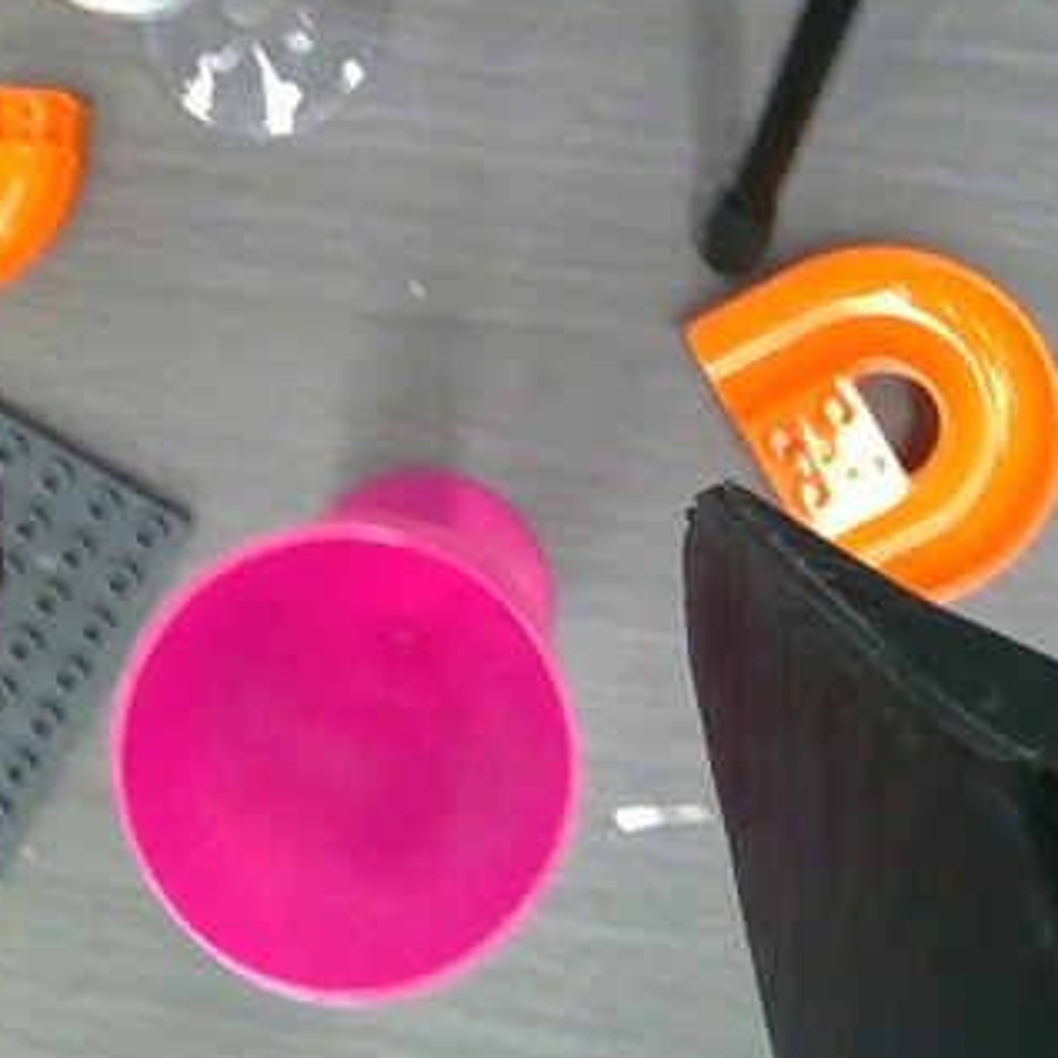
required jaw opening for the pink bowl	0.084 metres.
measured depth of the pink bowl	0.292 metres.
